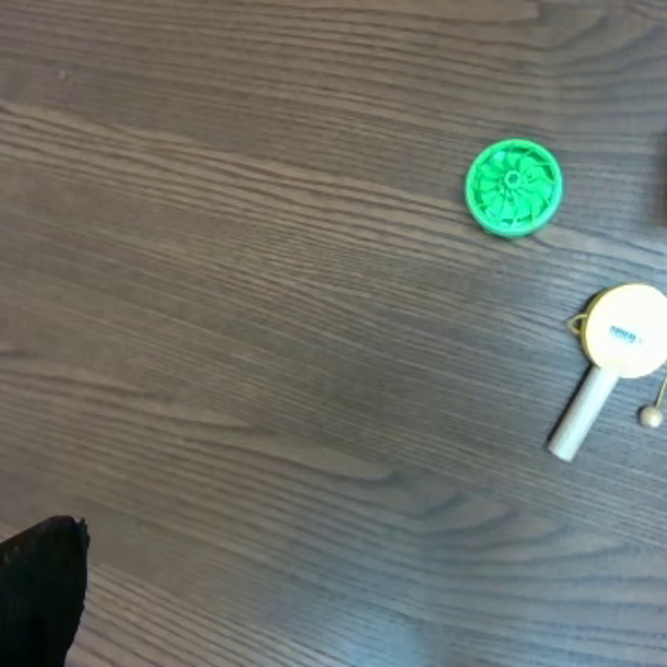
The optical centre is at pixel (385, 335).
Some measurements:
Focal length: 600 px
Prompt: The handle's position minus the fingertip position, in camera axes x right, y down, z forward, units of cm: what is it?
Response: (11.6, -1.1, 22.4)

